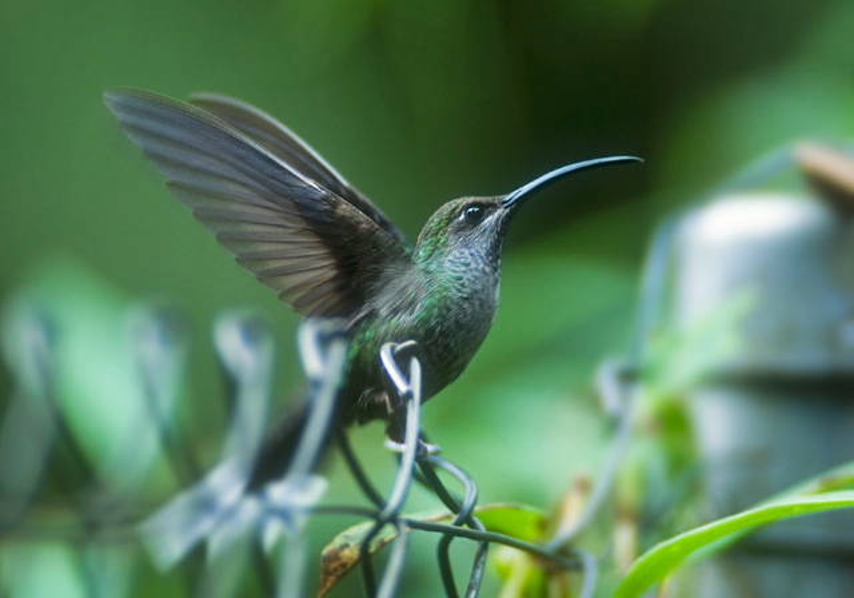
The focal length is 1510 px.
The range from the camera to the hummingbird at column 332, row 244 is 29.8 cm.
